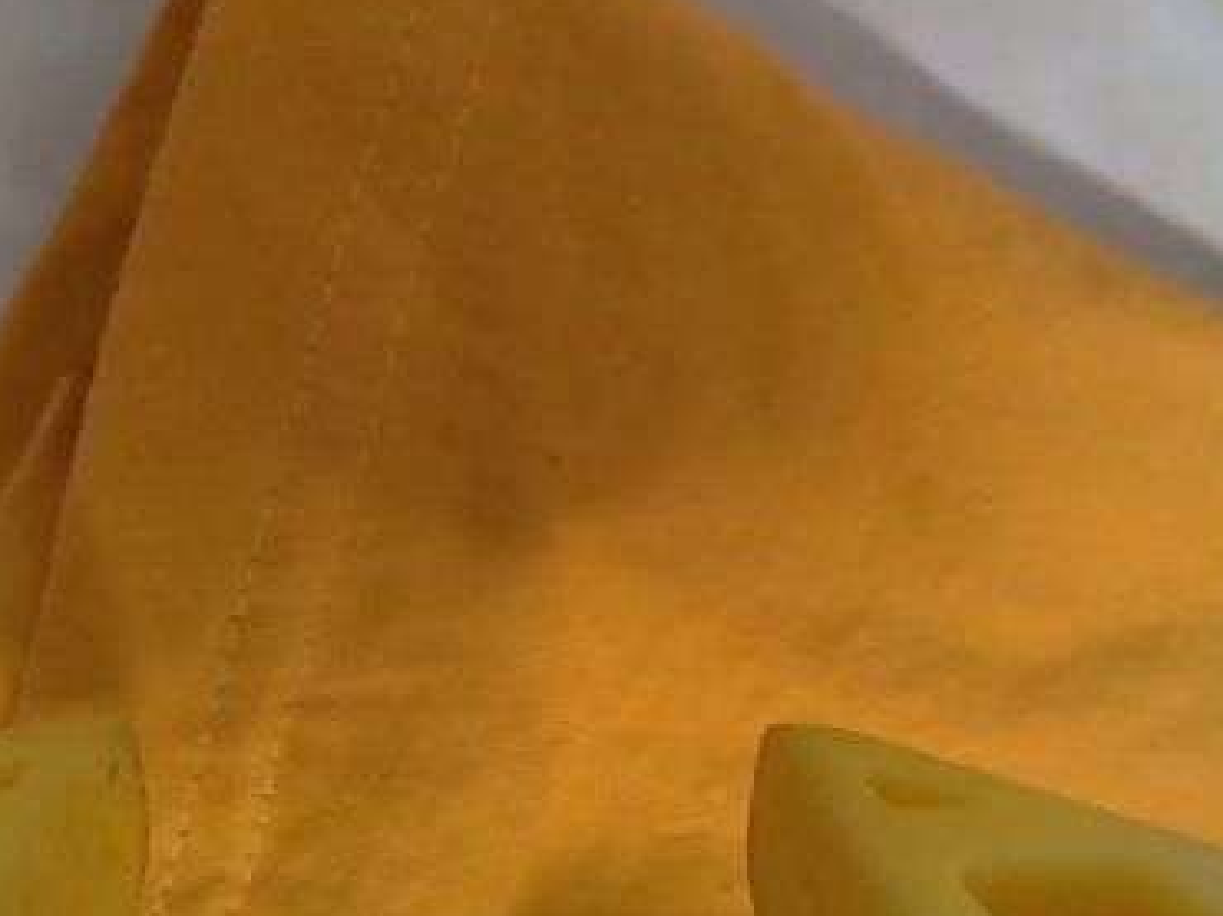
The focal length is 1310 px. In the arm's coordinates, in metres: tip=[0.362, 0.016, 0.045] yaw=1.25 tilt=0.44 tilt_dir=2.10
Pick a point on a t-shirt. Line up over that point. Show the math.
T-shirt: at (728, 431)
Going straight down, the gripper lands at: (385, 682)
Gap right in the picture: about 0.031 m
Gap up in the picture: about 0.021 m
Picture right, in the arm's axes = (cos(yaw), sin(yaw)) = (cos(1.25), sin(1.25)) = (0.315, 0.949)
Picture up, in the arm's axes = (-sin(yaw), cos(yaw)) = (-0.949, 0.315)
Move = gap right * picture right + gap up * picture up = 0.031 * (0.315, 0.949) + 0.021 * (-0.949, 0.315) = (-0.010, 0.036) m
Target = tip + move = (0.362, 0.016) + (-0.010, 0.036) = (0.352, 0.052) m
Distance to move = sqrt((-0.010)^2 + 0.036^2) = 0.037 m
Lined up to begin with (within 0.02 m)? 0.037 >= 0.02, so no
